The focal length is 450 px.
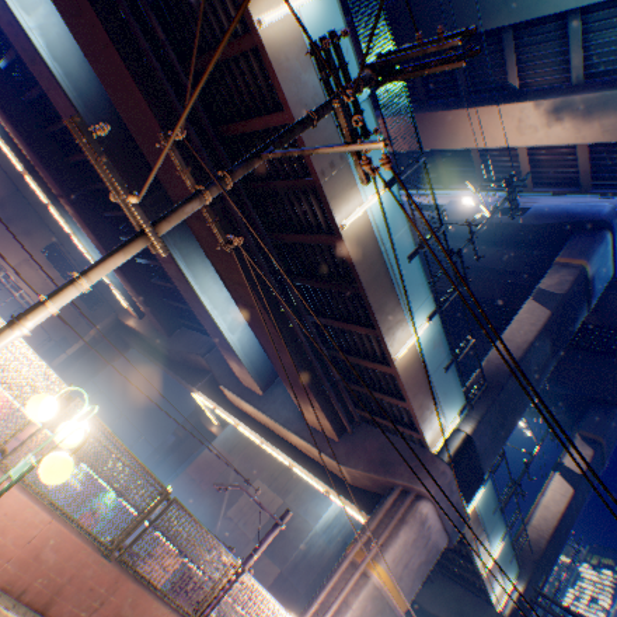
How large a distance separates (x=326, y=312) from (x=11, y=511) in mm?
11418

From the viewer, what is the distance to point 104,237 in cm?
2673

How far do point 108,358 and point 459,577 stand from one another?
99.5ft

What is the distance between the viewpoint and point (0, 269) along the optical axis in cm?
4293

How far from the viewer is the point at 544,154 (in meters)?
23.0

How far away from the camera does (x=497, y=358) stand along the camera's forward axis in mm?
19921

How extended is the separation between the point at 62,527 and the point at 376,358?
11.3 meters

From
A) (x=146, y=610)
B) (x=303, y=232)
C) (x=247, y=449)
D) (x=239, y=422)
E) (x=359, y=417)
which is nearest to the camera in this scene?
(x=146, y=610)

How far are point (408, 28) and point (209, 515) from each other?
31.7 metres

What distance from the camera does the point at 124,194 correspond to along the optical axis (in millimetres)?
5027

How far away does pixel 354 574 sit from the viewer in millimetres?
15154

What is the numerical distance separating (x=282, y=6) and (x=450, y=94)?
57.2 feet

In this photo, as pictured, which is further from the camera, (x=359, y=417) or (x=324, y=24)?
(x=359, y=417)

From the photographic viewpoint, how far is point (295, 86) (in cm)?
996

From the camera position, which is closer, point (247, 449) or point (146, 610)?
point (146, 610)

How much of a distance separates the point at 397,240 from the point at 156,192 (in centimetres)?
974

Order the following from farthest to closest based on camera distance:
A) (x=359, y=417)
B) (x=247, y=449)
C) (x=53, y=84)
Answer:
1. (x=247, y=449)
2. (x=359, y=417)
3. (x=53, y=84)

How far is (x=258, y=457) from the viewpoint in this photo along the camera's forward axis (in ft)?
110

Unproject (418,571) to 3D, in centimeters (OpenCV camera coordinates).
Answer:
(391, 944, 1692)

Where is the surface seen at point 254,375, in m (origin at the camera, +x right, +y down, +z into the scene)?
(-2.74, 3.26, 22.39)

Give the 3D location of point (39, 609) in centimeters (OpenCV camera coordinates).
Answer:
(-374, 415, 624)

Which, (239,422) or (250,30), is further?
(239,422)

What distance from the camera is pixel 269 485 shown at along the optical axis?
31311 mm
